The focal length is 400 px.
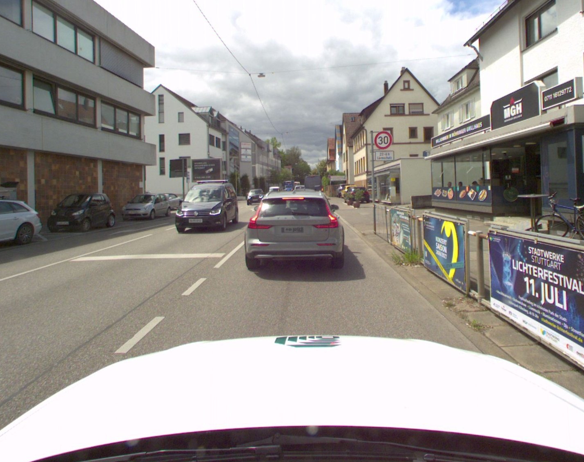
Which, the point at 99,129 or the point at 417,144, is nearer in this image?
the point at 99,129

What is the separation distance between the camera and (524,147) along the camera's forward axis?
13.0 m

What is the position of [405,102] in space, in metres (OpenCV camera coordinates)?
(11.98, -13.41, 40.18)

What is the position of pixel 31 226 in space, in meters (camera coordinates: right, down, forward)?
(-8.37, -0.19, 13.07)

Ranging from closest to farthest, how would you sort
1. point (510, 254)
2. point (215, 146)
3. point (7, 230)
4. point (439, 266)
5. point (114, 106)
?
point (510, 254), point (439, 266), point (7, 230), point (114, 106), point (215, 146)

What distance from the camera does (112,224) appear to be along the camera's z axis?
18.2 meters

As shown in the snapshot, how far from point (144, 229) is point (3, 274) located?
28.8 ft

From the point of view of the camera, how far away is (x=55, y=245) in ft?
41.9

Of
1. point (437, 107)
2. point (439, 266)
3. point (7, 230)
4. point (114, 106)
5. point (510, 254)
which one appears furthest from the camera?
point (437, 107)

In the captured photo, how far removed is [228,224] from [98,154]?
38.0 feet

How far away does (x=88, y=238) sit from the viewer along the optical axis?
552 inches

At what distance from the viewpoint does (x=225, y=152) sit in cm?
6417

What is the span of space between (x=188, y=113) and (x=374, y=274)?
173 ft

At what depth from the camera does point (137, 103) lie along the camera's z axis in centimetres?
2623

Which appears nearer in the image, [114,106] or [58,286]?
[58,286]

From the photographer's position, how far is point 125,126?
26061 millimetres

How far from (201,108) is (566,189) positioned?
53.2 metres

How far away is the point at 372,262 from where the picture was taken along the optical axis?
8082 mm

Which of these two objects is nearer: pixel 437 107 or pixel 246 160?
pixel 437 107

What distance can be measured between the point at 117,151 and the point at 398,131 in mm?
27892

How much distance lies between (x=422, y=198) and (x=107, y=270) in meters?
19.2

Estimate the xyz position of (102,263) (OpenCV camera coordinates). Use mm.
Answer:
(-4107, 654, 8858)

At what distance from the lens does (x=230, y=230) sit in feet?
48.6
